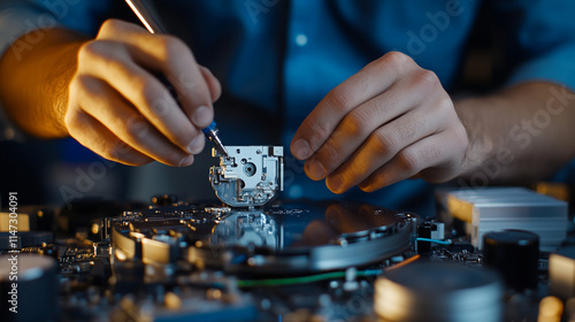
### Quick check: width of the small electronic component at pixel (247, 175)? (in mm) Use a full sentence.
Width-wise, the small electronic component at pixel (247, 175) comes in at 47 mm.

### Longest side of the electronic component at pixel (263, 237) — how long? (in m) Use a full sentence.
The maximum extent of the electronic component at pixel (263, 237) is roughly 0.159 m.

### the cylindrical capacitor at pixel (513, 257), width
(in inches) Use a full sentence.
The true width of the cylindrical capacitor at pixel (513, 257) is 1.0 in.

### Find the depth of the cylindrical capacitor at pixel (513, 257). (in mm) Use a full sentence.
The camera sees the cylindrical capacitor at pixel (513, 257) at a depth of 335 mm.

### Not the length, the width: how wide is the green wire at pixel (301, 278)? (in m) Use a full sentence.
Measured across, the green wire at pixel (301, 278) comes to 0.003 m.

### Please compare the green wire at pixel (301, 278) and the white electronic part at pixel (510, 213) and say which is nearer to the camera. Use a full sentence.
Looking at the green wire at pixel (301, 278) and the white electronic part at pixel (510, 213), what sits nearer the lens is the green wire.

